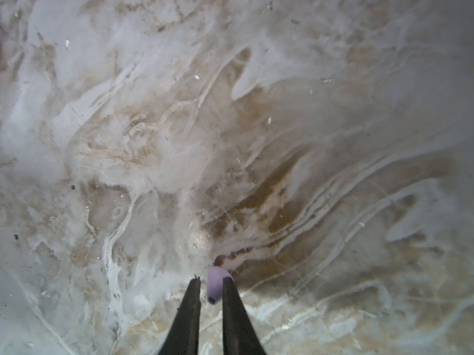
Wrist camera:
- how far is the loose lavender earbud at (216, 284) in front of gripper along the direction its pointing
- Close to 10 mm.
